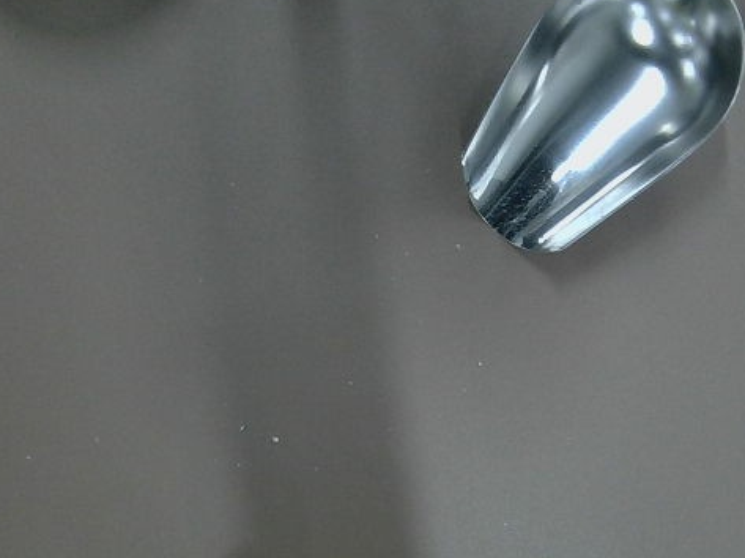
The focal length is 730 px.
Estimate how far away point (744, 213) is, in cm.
37.3
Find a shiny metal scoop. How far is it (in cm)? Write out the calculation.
Location: (622, 78)
Opposite edges: (527, 43), (680, 158)
Apparent size = √((680 - 527)² + (158 - 43)²) = 191 px
Physical size ≈ 9.2 cm
Depth = focal length × physical size / apparent size = 730 × 9.2 / 191 = 35.2 cm
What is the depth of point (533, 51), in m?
0.348
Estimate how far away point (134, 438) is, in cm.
39.9
